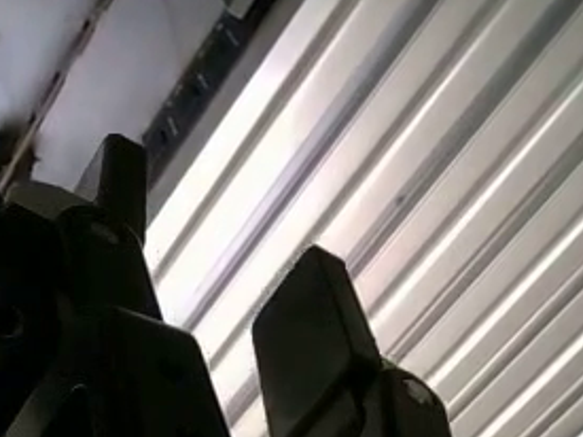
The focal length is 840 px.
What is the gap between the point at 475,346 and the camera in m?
0.34

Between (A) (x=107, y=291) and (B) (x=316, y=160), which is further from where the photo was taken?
(B) (x=316, y=160)

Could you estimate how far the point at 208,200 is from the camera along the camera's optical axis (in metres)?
0.28

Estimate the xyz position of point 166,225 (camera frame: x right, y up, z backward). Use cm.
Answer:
(-4.3, -0.3, -28.5)

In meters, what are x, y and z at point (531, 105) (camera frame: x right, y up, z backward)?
(0.077, 0.037, -0.290)

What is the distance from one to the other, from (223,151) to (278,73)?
0.101ft

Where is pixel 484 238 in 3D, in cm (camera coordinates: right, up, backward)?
(6.8, -0.8, -31.2)

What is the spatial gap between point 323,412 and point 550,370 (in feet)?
0.82

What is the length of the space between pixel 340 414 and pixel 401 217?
0.19 meters

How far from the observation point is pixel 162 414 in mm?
79

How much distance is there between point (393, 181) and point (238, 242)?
0.06m

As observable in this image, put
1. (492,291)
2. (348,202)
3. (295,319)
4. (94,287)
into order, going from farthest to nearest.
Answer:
(492,291) > (348,202) > (295,319) > (94,287)

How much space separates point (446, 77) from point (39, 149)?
5.17 inches

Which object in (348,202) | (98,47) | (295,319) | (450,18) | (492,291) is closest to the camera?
(295,319)

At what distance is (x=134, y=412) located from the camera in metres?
0.08

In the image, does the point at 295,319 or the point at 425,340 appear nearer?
the point at 295,319

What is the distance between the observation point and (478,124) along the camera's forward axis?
0.951 ft

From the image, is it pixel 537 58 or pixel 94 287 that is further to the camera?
pixel 537 58

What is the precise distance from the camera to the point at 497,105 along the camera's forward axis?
28.8cm

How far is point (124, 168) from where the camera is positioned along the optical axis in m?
0.13

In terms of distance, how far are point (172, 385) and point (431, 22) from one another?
0.21 meters

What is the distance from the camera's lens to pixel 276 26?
0.25 m

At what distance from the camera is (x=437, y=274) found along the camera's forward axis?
1.036 feet
